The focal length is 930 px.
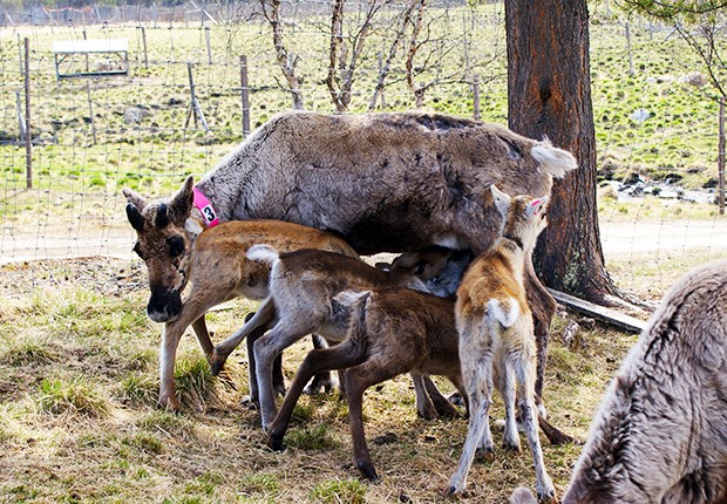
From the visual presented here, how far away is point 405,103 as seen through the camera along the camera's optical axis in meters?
26.6

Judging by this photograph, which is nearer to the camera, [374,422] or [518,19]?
[374,422]

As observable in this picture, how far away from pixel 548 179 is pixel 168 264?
280cm

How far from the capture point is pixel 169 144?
23625mm

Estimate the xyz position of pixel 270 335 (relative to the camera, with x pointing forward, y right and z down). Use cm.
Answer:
(604, -61, 55)

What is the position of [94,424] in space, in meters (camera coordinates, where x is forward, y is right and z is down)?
(5.76, -1.67, 1.08)

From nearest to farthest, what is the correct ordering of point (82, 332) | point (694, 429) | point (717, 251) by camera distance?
point (694, 429)
point (82, 332)
point (717, 251)

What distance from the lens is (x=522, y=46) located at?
27.2 ft

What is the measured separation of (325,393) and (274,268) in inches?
46.9

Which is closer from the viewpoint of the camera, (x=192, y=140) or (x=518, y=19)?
(x=518, y=19)

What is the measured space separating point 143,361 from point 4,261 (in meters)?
4.73

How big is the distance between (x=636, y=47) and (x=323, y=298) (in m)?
35.8

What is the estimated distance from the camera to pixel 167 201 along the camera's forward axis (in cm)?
682

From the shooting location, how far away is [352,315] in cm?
569

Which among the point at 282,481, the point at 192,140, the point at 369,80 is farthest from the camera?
the point at 369,80

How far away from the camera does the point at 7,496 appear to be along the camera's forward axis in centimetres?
472

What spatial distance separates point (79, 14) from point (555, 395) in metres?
43.1

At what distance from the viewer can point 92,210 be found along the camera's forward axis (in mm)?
15219

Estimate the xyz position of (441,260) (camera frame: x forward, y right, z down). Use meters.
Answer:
(6.73, 0.57, 0.06)

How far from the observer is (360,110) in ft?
87.1

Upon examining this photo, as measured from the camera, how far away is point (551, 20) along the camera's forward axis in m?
8.18

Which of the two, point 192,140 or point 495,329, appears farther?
point 192,140

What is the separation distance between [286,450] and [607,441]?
250cm
